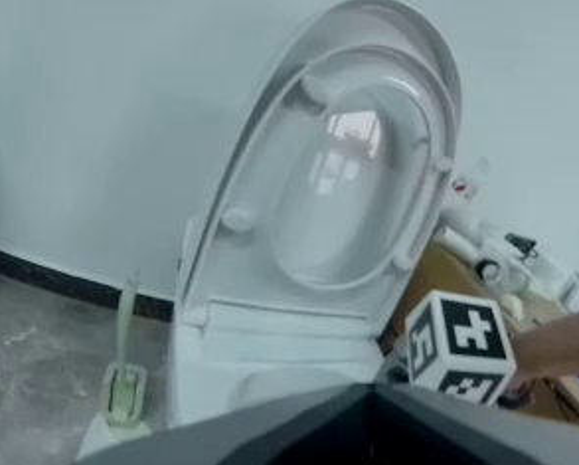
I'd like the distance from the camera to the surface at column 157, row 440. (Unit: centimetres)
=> ~7.1cm
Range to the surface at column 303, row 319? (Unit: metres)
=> ~0.510m
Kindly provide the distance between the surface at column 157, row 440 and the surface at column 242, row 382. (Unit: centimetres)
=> ~37.8cm
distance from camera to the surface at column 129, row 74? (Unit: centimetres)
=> ~60.0cm
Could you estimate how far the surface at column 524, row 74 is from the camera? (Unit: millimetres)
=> ~670mm
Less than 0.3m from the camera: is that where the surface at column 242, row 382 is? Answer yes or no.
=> no
